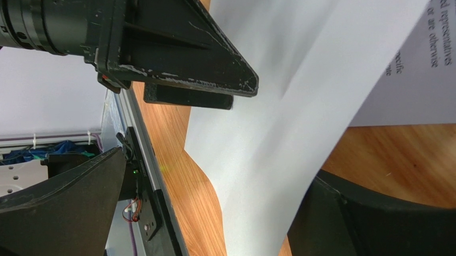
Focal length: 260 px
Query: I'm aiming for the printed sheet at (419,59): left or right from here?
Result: Right.
